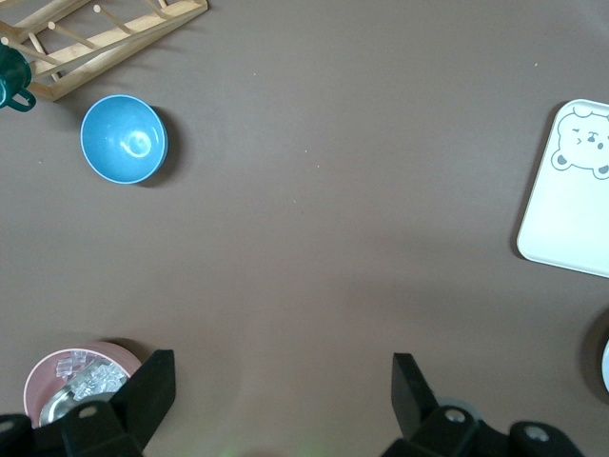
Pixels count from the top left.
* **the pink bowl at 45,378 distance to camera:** 0.630 metres
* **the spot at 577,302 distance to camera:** 0.636 metres
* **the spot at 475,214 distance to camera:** 0.619 metres
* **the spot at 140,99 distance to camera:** 0.611 metres
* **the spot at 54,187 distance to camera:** 0.636 metres
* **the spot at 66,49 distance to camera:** 0.550 metres
